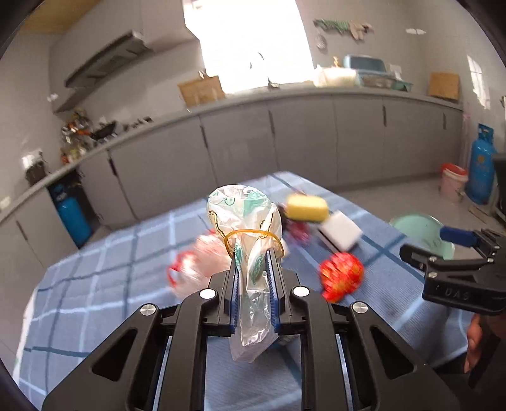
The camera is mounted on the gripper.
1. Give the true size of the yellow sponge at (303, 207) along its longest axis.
about 2.8 in
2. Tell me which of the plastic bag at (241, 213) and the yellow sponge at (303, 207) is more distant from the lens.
the yellow sponge
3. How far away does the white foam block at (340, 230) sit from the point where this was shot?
about 10.9 in
